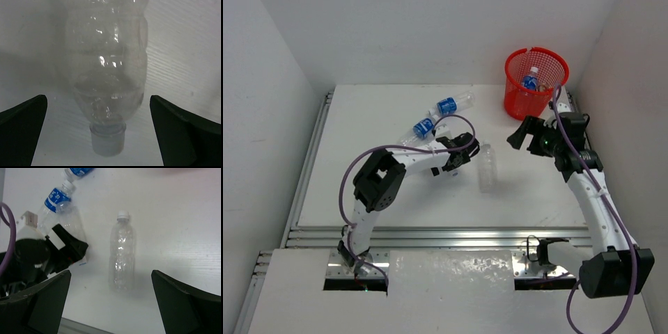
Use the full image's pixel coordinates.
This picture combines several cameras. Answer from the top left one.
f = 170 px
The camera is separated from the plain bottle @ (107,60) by 17.2 cm.
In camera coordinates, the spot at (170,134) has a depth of 10.8 cm.
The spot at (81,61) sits 16.9 cm from the camera.
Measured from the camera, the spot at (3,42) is 15.6 cm away.
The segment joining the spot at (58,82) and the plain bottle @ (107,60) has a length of 5.4 cm.
